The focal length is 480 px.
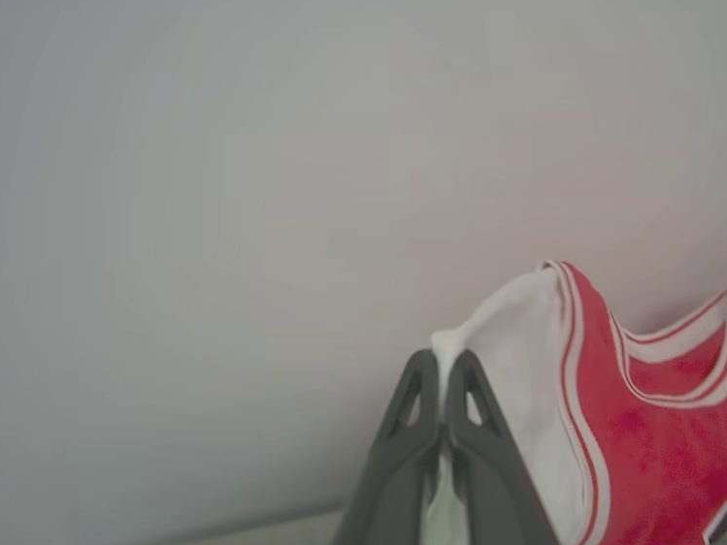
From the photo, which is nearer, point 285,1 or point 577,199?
point 285,1

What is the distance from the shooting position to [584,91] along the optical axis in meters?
0.25

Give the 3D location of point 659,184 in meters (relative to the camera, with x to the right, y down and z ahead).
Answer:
(0.189, -0.058, 0.284)

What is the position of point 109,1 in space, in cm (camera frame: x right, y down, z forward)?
(-11.3, -12.2, 24.4)

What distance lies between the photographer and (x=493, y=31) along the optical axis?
0.24 m

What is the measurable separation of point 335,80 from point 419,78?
0.04 metres

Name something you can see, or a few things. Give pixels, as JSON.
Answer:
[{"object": "pale wall", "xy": [218, 192]}]

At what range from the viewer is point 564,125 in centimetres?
26.3

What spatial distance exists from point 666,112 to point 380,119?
0.16 m

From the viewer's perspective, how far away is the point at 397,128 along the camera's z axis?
0.875 feet

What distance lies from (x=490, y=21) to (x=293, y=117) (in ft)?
0.36

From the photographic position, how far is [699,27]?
23.0cm

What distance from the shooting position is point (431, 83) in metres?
0.25

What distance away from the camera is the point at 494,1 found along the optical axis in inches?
9.08

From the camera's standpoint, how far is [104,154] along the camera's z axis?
0.28m

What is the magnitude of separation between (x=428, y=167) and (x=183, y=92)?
0.13m
